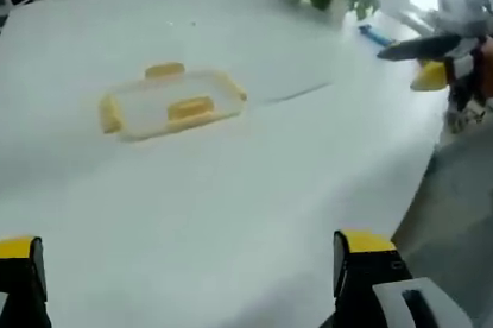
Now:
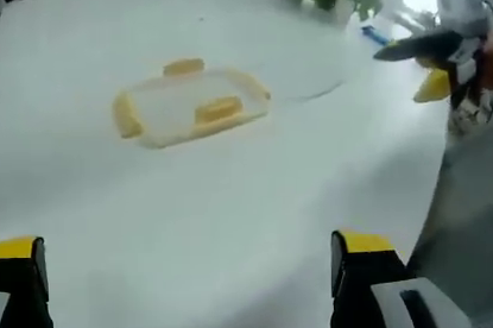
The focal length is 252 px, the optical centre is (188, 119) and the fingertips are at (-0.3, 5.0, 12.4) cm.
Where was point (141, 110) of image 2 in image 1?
[122, 110]
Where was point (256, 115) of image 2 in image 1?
[228, 114]
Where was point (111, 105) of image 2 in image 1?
[97, 105]
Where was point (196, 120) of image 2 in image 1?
[169, 117]
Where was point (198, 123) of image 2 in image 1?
[171, 119]
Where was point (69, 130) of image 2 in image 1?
[60, 126]
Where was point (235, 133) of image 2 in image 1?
[209, 130]
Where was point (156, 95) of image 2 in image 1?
[138, 96]
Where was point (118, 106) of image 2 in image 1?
[103, 106]
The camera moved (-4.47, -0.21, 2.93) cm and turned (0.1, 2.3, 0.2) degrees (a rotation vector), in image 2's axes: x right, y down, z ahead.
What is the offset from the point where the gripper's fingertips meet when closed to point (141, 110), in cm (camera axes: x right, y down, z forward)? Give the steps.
In image 1: (122, 110)
Lens distortion: small
Corrected for the turn = (122, 110) rotated by (-0.1, -2.3, -0.2) degrees = (111, 111)
Parallax in x = 111 - 141 = -30 px
Pixels from centre = 111 - 188 = -77 px
Depth = (focal length · move right - pixels from centre · move ahead) / parallax = (252 · (-4.47) - (-77) · 2.93) / (-30) = (-1126.44 - (-225.61)) / (-30) = -900.83 / (-30) = 30.0 cm
Right of the camera = (x - centre x) · depth / focal length = (141 - 188) · 30.0 / 252 = -5.6 cm
Down from the camera = (y - centre y) · depth / focal length = (110 - 119) · 30.0 / 252 = -1.1 cm
Offset = (right, down, depth) - fingertips = (-5.6, -1.1, 30.0) - (-0.3, 5.0, 12.4) = (-5.3, -6.1, 17.6) cm
Between the fingers? no
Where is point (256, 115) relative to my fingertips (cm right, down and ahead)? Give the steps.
In image 1: (228, 114)
Lens distortion: small
Corrected for the turn = (228, 114) rotated by (-0.1, -2.3, -0.2) degrees = (218, 114)
Parallax in x = 218 - 256 = -38 px
Pixels from centre = 218 - 188 = 30 px
Depth = (focal length · move right - pixels from centre · move ahead) / parallax = (252 · (-4.47) - 30 · 2.93) / (-38) = (-1126.44 - 87.9) / (-38) = -1214.34 / (-38) = 32.0 cm
Right of the camera = (x - centre x) · depth / focal length = (256 - 188) · 32.0 / 252 = 8.6 cm
Down from the camera = (y - centre y) · depth / focal length = (115 - 119) · 32.0 / 252 = -0.5 cm
Offset = (right, down, depth) - fingertips = (8.6, -0.5, 32.0) - (-0.3, 5.0, 12.4) = (8.9, -5.5, 19.6) cm
Between the fingers? no
